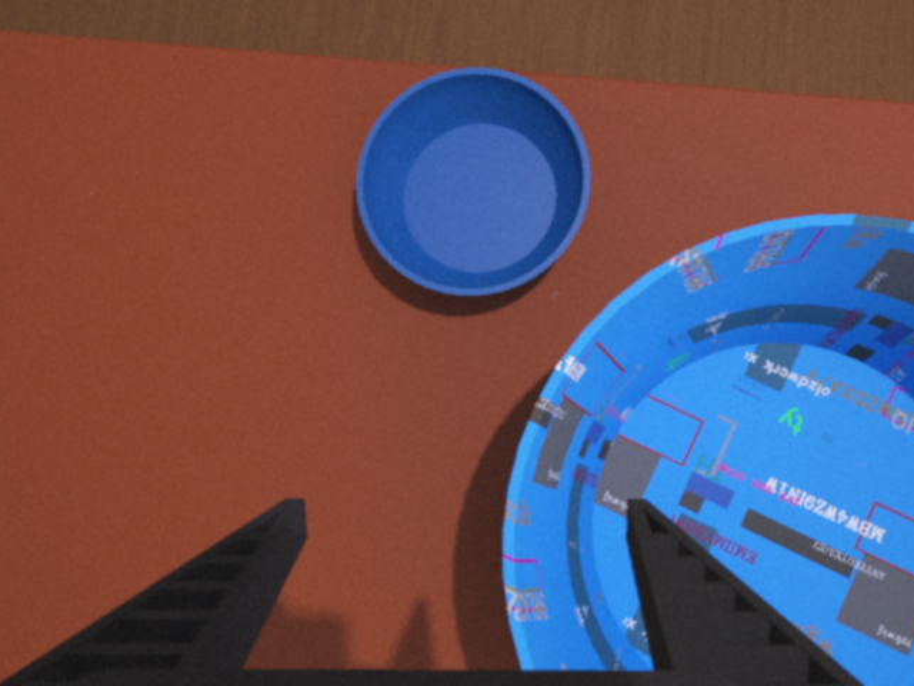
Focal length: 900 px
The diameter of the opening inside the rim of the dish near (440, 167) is 93 mm.
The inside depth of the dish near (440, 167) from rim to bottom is 25 mm.
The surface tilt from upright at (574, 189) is 24 deg.
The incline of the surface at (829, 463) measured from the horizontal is 0 deg.
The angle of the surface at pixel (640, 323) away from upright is 14 deg.
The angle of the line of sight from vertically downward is 11 deg.
